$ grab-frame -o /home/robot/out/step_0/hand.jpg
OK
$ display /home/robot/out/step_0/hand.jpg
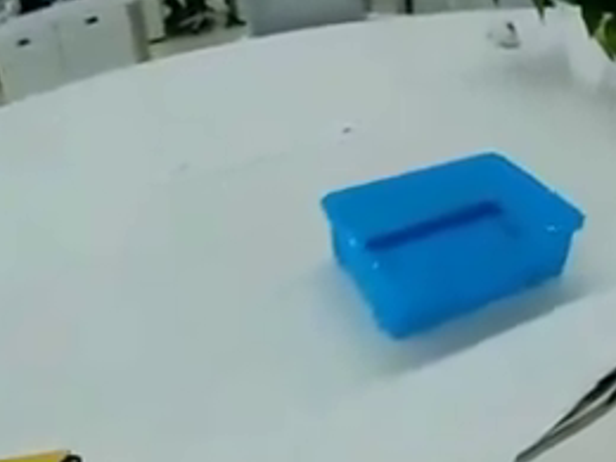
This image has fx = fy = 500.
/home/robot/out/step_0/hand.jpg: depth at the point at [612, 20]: 0.561m
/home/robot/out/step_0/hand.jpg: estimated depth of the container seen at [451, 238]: 0.401m
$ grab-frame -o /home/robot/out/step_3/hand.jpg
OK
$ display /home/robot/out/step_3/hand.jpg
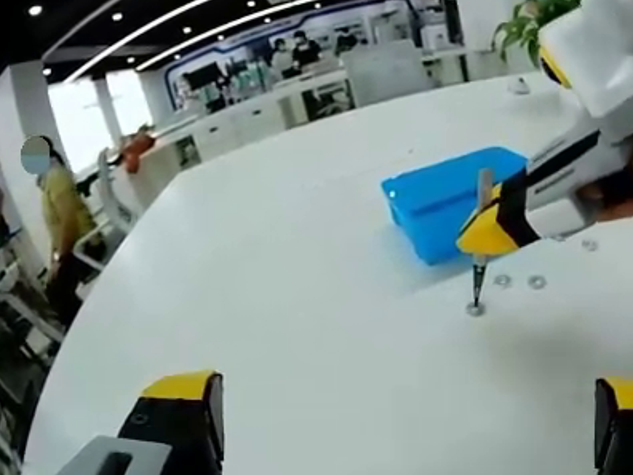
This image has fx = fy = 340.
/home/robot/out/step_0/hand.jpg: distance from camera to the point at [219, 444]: 0.274m
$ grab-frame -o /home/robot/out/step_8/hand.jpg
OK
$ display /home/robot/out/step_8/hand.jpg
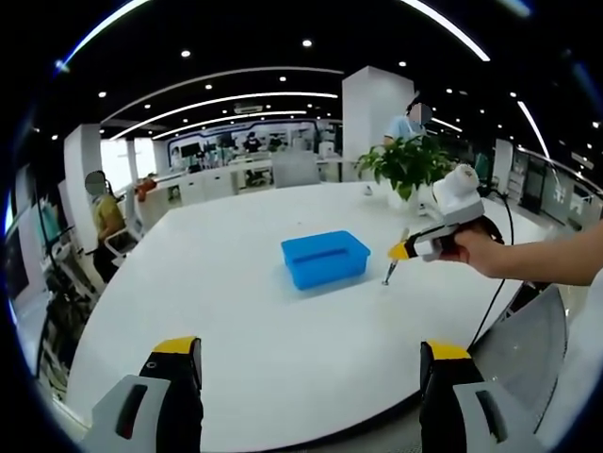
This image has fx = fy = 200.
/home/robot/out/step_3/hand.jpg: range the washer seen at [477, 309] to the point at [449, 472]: 0.138m
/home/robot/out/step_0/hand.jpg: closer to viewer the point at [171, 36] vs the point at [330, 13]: the point at [330, 13]
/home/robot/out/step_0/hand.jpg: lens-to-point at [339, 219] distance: 0.356m
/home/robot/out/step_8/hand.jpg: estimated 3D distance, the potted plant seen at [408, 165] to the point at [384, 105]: 2.817m
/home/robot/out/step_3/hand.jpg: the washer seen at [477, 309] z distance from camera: 0.247m
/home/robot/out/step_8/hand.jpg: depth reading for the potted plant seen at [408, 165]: 0.598m
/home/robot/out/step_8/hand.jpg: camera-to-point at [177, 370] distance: 0.061m
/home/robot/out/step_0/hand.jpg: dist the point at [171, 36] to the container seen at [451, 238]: 4.514m
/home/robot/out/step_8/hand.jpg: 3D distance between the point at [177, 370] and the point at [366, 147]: 3.393m
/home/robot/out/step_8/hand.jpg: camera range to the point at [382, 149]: 0.734m
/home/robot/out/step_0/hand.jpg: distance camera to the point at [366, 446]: 0.263m
